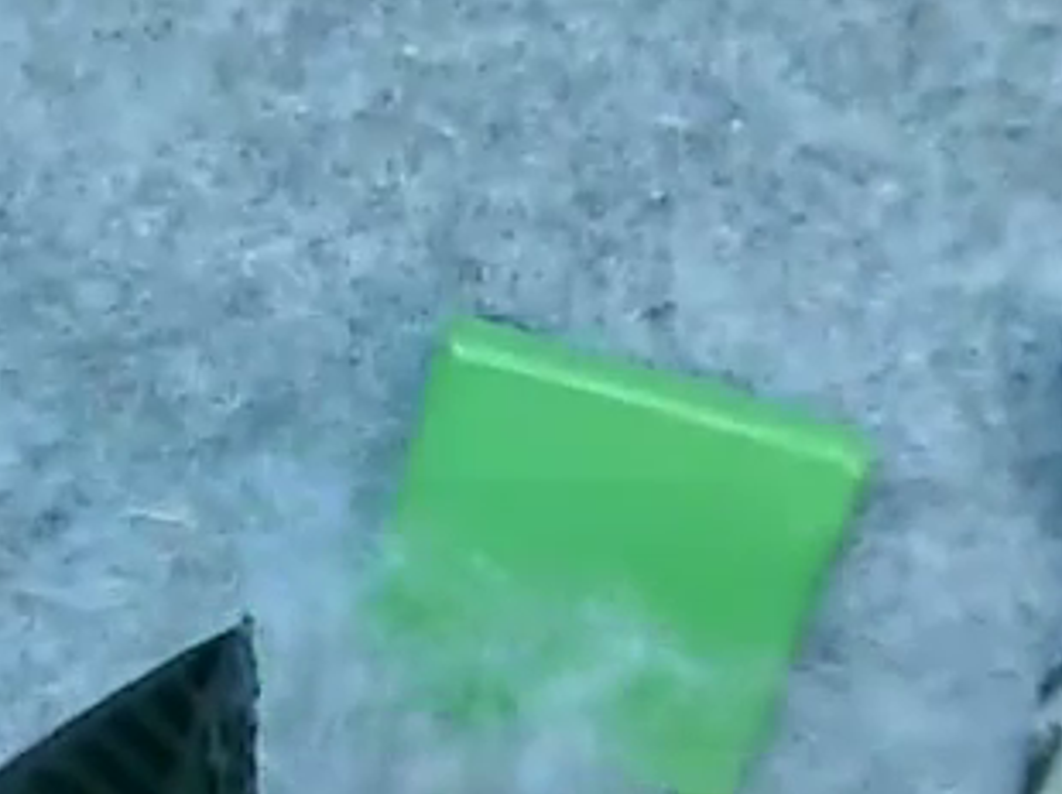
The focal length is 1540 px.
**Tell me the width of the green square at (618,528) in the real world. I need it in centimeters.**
3.4 centimeters.

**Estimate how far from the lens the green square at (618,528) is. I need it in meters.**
0.124 meters.

